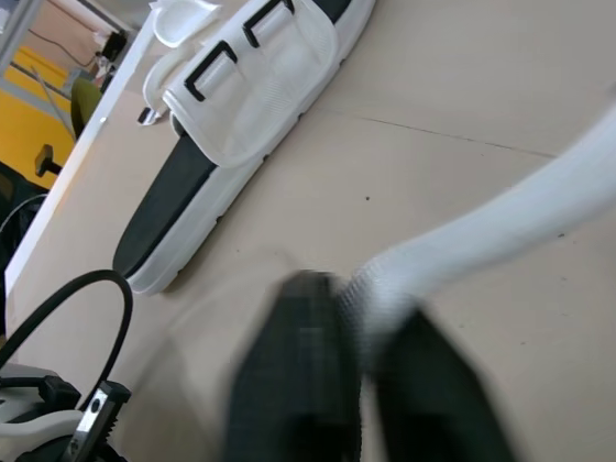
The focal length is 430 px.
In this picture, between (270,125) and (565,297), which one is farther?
(270,125)

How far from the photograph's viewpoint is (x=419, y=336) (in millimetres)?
66

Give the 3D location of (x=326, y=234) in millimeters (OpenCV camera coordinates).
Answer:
(9, 2, 214)

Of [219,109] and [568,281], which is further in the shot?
[219,109]

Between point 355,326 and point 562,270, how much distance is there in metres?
0.09

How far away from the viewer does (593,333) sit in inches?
4.68

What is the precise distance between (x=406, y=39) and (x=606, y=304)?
0.586 feet

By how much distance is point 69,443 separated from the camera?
18.4 cm

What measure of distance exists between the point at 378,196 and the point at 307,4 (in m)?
0.12

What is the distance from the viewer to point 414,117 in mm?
211

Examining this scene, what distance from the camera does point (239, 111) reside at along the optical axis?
0.24 meters

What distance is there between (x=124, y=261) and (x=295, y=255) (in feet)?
0.45

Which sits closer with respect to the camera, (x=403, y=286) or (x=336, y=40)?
(x=403, y=286)

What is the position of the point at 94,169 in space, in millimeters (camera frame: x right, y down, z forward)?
(-288, -82, 575)

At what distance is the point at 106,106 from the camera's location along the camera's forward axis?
0.68m

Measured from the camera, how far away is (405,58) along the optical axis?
0.23m

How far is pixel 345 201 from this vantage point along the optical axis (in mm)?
215
